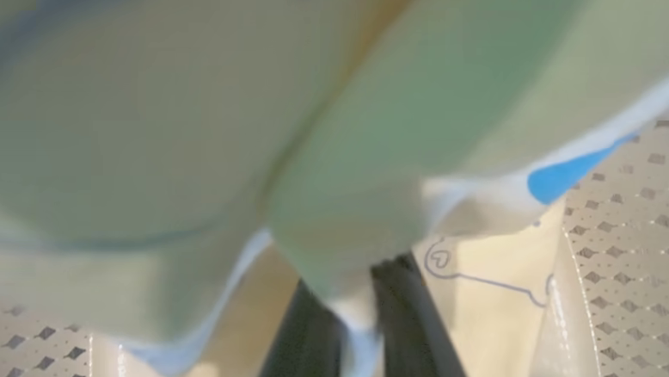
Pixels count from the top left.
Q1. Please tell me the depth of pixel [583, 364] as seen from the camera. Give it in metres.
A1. ~0.197 metres

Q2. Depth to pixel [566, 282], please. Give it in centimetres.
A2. ~19.7 centimetres

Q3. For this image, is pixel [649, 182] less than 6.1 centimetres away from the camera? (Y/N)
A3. N

